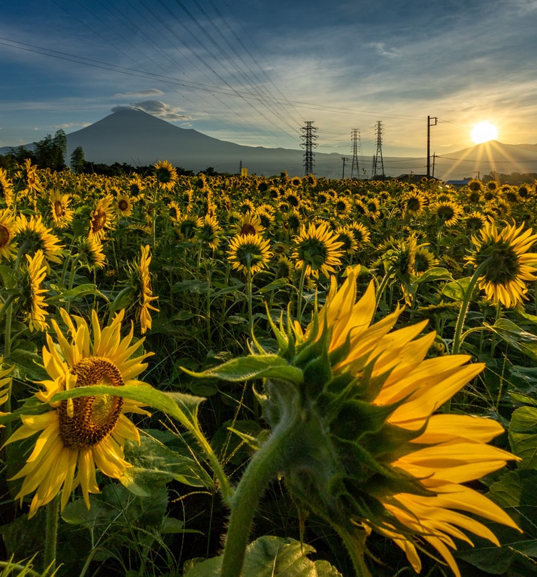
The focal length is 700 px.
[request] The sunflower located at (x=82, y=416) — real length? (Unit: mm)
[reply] It's 234 mm long.
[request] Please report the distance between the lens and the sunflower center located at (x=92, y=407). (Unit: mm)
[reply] It's roughly 725 mm from the lens.
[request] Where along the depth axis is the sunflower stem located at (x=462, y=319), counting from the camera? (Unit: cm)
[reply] About 102.6 cm from the camera.
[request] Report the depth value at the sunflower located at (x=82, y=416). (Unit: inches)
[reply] 28.2 in from the camera.
